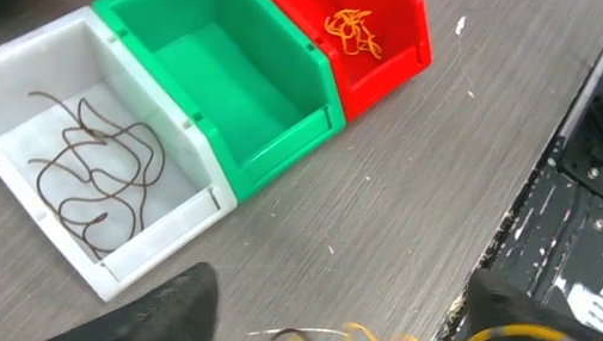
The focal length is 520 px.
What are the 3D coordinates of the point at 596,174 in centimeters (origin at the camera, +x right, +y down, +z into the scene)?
(30.5, 0.4, 50.9)

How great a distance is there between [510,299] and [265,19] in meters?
0.380

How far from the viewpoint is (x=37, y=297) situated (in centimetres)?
38.9

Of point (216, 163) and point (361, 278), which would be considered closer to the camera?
point (216, 163)

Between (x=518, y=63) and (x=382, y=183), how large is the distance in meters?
0.232

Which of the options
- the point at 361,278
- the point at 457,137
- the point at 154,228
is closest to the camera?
the point at 154,228

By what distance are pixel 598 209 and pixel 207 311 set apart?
488 millimetres

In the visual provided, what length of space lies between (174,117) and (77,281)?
0.146 m

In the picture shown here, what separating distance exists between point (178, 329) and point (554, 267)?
1.451ft

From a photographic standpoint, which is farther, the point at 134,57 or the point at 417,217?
the point at 417,217

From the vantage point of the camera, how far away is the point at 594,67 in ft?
1.920

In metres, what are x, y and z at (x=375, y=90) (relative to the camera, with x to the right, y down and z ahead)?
(0.069, -0.073, 0.476)

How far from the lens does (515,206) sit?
50.0 centimetres

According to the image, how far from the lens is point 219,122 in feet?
1.544

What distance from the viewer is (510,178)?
50.0 cm

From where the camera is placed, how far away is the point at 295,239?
0.438 metres

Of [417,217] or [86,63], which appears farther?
[417,217]

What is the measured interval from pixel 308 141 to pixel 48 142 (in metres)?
0.210

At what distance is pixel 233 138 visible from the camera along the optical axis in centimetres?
46.6

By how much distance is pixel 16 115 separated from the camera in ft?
1.404

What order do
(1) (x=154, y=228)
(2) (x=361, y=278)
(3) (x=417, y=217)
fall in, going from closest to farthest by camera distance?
(1) (x=154, y=228) → (2) (x=361, y=278) → (3) (x=417, y=217)

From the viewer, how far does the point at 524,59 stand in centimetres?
57.2

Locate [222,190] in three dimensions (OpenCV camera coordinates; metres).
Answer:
(-0.059, 0.016, 0.401)
